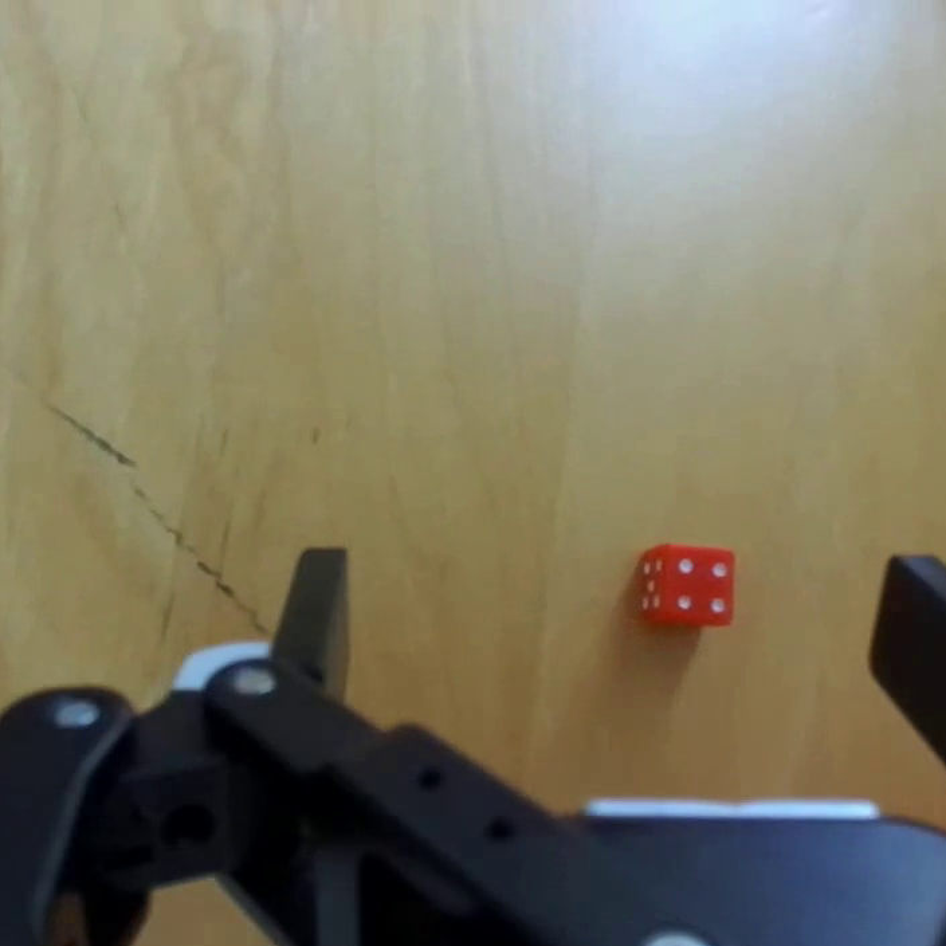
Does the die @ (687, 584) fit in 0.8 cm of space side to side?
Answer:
no
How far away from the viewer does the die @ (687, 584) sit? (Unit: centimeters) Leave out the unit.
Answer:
20.1
